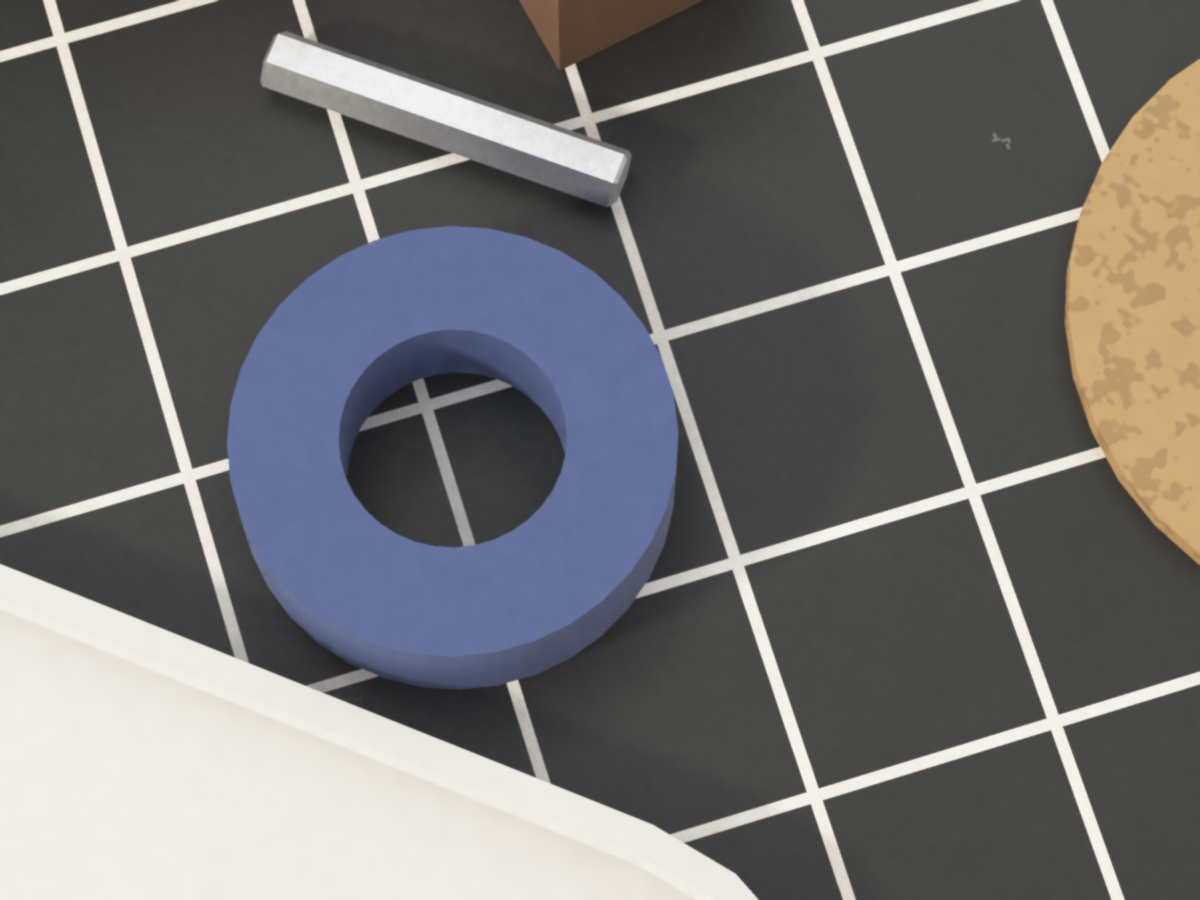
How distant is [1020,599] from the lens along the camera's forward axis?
54.0cm

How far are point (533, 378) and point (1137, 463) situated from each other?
0.088m

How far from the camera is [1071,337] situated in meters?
0.548

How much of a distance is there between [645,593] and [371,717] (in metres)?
0.045

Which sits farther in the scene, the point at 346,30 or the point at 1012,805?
the point at 346,30

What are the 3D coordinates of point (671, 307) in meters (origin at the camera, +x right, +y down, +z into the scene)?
(0.011, -0.021, 0.553)

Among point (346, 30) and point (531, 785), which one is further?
point (346, 30)

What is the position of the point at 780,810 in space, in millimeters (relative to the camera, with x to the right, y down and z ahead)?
(25, 51, 531)

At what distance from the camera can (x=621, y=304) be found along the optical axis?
533 mm

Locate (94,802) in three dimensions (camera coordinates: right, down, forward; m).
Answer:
(-0.071, 0.049, 0.528)

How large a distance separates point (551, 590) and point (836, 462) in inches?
2.03

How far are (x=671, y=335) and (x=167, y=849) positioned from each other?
10.5 centimetres

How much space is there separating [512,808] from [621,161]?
0.097m

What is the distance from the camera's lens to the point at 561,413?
0.533 meters

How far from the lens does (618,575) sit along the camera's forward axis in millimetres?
521

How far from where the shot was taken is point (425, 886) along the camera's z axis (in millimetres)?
525

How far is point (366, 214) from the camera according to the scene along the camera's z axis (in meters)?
0.558

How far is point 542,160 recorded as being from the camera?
552mm

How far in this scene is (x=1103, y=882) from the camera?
0.528m

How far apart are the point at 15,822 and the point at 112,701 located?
0.022 meters
